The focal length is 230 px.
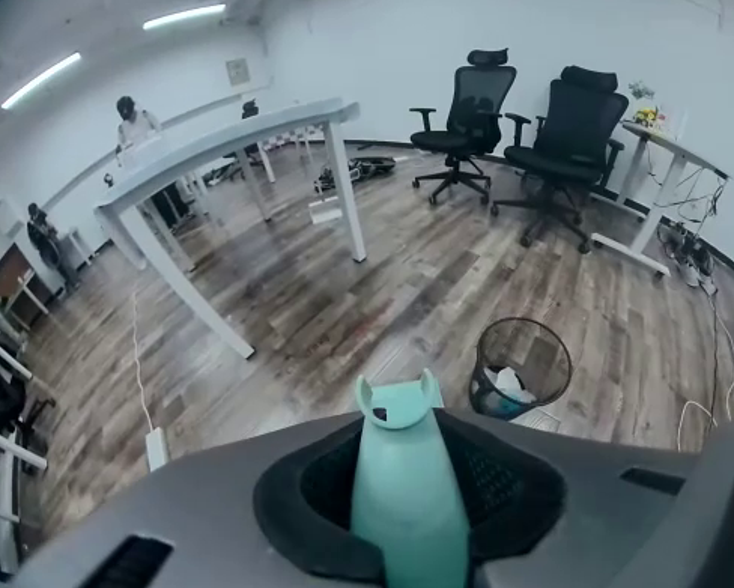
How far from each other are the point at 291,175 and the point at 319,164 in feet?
1.291

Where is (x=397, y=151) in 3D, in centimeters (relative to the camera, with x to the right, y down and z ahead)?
(36.5, -193.2, 275.0)

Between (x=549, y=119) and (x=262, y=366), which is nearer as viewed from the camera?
(x=262, y=366)

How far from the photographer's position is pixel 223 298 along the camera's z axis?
3.976 feet

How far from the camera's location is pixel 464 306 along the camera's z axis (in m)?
0.880

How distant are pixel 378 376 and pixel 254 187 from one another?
169.2 centimetres

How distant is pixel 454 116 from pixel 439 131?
7.26 inches

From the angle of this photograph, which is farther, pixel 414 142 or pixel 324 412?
pixel 414 142

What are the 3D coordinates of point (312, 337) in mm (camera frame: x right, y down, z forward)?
(-226, 177, 921)

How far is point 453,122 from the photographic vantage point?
147.5cm

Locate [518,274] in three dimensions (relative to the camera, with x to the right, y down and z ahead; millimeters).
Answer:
(722, -98, 940)

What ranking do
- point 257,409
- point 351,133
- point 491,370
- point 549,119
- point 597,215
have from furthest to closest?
point 351,133, point 597,215, point 549,119, point 257,409, point 491,370

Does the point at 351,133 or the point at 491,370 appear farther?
the point at 351,133

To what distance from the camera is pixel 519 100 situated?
1.514m

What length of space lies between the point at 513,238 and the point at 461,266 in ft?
1.464

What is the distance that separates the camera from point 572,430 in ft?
1.523

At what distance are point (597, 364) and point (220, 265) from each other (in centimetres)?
212.7

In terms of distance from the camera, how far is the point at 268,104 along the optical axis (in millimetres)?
4054

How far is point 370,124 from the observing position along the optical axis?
2995 mm

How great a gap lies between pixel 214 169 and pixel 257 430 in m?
4.700

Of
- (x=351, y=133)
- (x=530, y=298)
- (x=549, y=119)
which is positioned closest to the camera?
(x=530, y=298)

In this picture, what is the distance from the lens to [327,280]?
1148 mm

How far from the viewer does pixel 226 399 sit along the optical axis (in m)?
0.788
